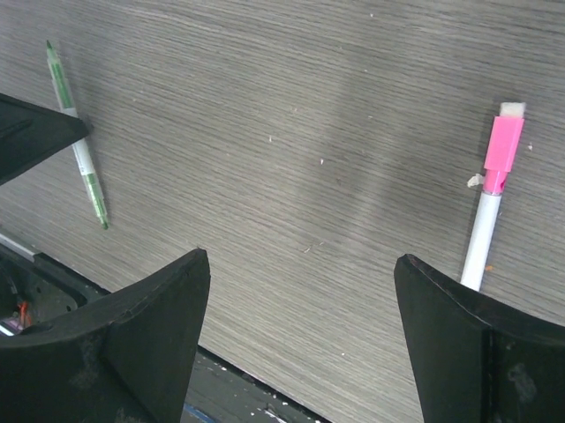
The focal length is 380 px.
Q: which of the spot at (477,25) and the spot at (380,137) does the camera see from farther away
A: That's the spot at (380,137).
Q: which of the spot at (48,288) and the spot at (406,278) does the camera see from farther away
A: That's the spot at (48,288).
Q: which of the spot at (215,232) and the spot at (559,317) does the camera see from farther away
A: That's the spot at (215,232).
Q: distance camera the spot at (326,379)
Report lengths in mm.
A: Looks like 255 mm.
Q: How far would I have to move to get from the spot at (477,25) to the spot at (326,379) in a straight line? Report lengths in mm.
A: 225 mm or so.
